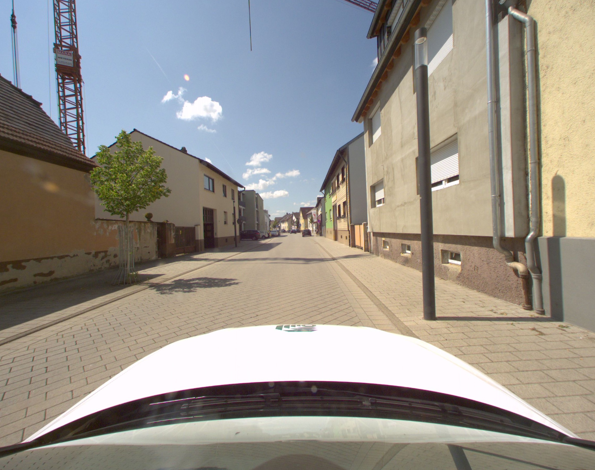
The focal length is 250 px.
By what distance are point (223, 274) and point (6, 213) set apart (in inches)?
245

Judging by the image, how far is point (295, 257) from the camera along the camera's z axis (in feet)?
42.0

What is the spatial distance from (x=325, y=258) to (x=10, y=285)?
35.7 ft

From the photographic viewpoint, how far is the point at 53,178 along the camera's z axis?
813 centimetres

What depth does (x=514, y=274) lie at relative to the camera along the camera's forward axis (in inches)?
167

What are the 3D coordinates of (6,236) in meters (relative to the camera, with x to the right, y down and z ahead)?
(-8.17, 0.04, 6.77)

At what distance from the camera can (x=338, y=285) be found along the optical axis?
6565 mm

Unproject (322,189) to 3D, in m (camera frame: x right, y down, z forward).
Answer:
(3.69, -6.60, 36.71)

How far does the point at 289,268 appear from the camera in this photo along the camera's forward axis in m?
9.52

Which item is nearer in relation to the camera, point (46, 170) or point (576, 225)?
point (576, 225)

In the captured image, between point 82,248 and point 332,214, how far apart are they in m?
24.0

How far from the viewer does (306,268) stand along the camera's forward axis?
9.49m

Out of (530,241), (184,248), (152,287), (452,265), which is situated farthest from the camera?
(184,248)

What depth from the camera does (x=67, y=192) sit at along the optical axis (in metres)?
8.62

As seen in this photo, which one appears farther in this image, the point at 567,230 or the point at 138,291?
the point at 138,291

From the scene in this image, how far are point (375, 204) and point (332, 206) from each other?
16.8 m

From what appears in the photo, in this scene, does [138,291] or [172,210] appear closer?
[138,291]

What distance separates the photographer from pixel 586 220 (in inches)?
128

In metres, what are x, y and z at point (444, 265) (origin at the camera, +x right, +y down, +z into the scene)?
(3.71, 0.76, 6.39)

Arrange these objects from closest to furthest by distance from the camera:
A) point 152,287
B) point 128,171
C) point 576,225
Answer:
point 576,225, point 152,287, point 128,171

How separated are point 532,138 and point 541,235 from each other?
1.46 m

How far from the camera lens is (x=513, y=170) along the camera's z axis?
4.10m

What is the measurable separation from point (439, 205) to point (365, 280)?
263 centimetres
